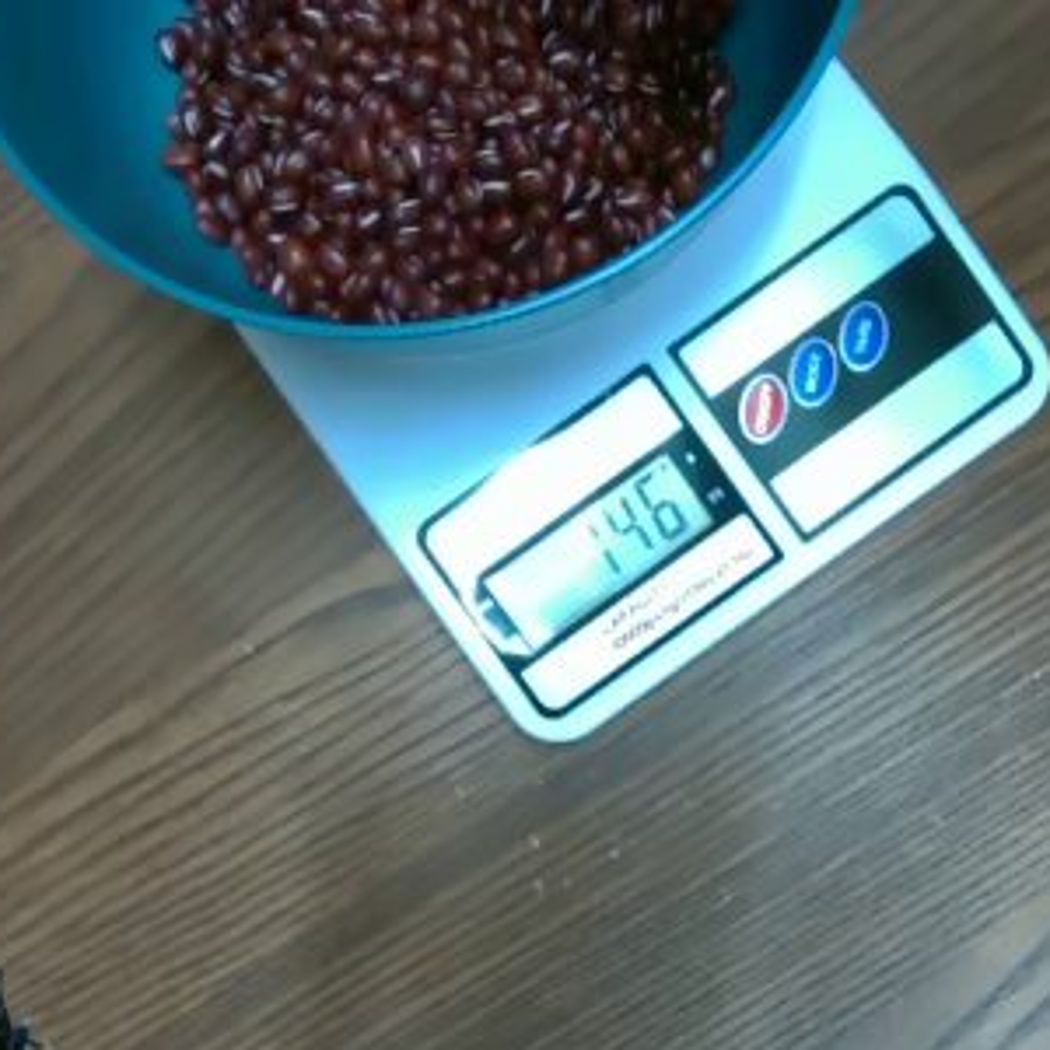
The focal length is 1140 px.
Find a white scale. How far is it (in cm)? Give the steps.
Pixel: (624, 467)
Endpoints: (394, 548), (925, 177)
Size in pixels = √((925 − 394)² + (548 − 177)²) = 648 px
Physical size ≈ 15.2 cm
Distance = focal length × physical size / size in pixels = 1140 × 15.2 / 648 = 26.7 cm
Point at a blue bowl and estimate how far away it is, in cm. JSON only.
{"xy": [64, 82], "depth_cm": 22.4}
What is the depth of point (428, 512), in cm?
26.7
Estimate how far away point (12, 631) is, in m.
0.294
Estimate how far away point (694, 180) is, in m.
0.240
